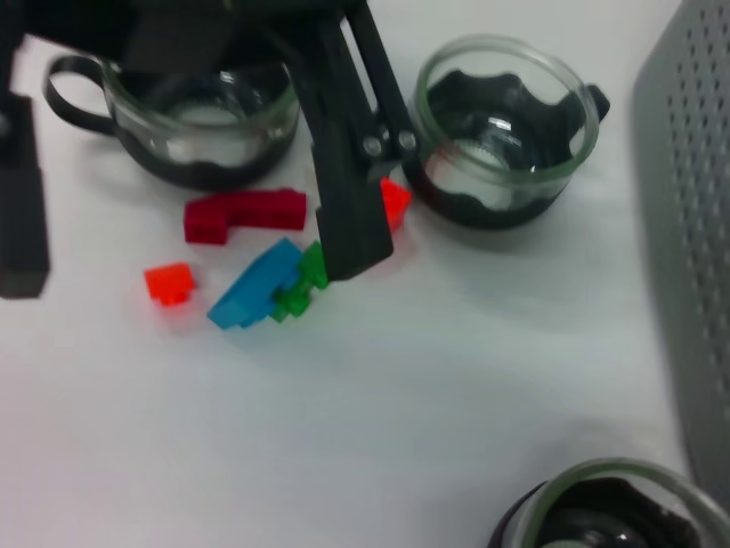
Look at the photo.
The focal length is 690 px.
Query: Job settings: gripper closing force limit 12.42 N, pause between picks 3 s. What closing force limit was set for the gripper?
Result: 12.42 N
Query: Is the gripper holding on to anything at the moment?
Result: No, the gripper doesn't appear to be holding anything; its dark fingers are open above the table.
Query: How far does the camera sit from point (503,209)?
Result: The depth is 10.9 in.
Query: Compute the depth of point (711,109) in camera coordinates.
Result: Its depth is about 10.6 in.
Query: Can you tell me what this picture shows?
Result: A dark robot gripper hovers over a white surface with small colourful plastic pieces, three clear glass cups in black holders, and a grey perforated object along the right side.
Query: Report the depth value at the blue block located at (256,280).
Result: 9.4 in, roughly.
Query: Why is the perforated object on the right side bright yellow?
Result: It isn't yellow; the perforated object on the right is grey.
